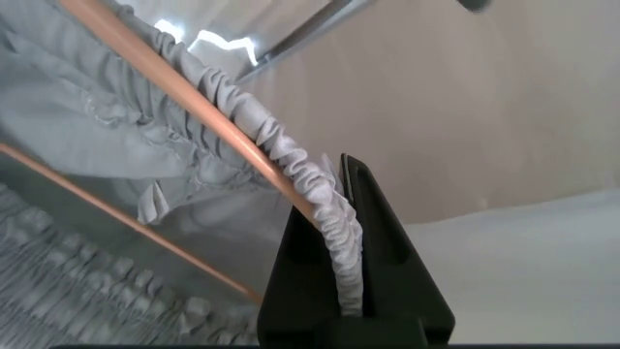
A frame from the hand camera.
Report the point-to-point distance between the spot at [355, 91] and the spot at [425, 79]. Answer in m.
Roughly 0.257 m.
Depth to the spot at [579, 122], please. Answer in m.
It's about 0.816 m away.
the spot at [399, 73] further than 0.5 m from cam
Yep.
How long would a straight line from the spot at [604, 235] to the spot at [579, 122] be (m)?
The distance is about 0.297 m.
